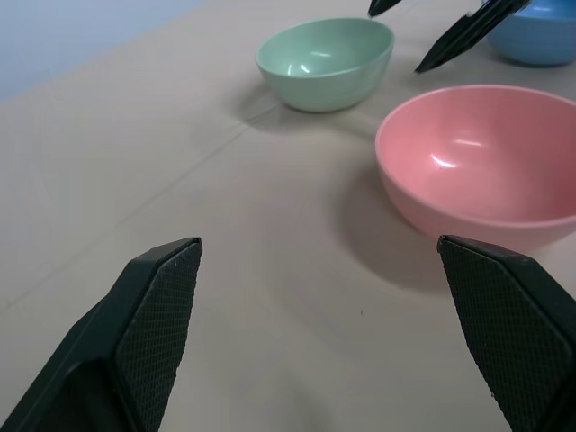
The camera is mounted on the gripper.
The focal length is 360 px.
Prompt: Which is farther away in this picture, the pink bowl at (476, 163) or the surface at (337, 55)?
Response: The surface at (337, 55).

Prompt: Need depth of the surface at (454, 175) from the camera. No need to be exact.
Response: 253mm.

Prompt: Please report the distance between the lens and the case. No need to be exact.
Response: Not visible.

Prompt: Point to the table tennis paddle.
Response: Not in this picture.

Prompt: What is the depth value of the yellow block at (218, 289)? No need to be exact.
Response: Not in frame.

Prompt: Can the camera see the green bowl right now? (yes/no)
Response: Yes.

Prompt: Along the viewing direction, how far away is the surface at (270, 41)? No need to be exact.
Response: 375mm.

